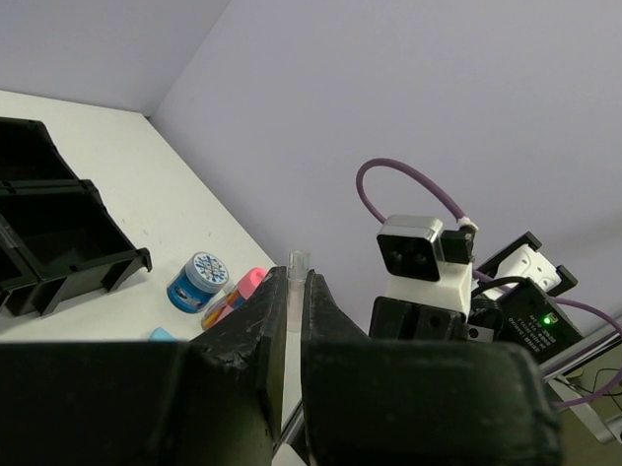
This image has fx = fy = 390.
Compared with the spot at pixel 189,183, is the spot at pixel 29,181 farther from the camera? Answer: No
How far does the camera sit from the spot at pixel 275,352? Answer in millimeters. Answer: 86 mm.
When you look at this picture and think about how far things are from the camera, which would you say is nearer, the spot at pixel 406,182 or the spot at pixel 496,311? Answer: It looks like the spot at pixel 496,311 is nearer.
